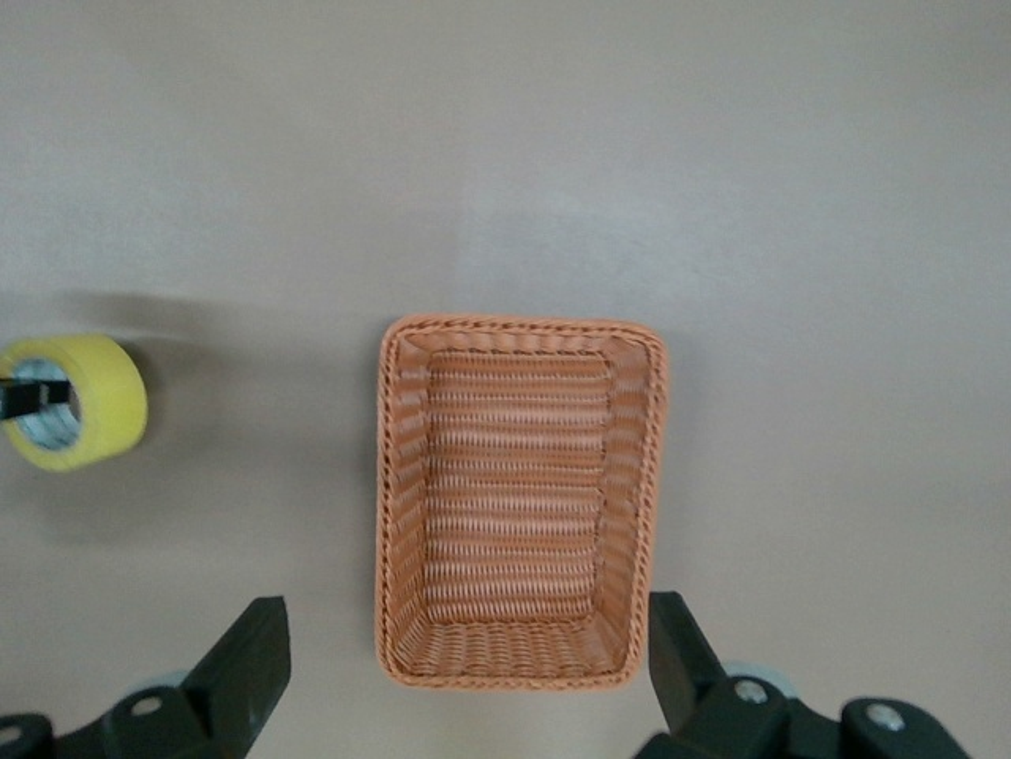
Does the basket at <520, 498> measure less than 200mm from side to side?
no

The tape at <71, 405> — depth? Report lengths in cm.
52.6cm

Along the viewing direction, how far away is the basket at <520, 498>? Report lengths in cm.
59.5cm

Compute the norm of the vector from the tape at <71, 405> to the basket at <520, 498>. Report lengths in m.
0.408m

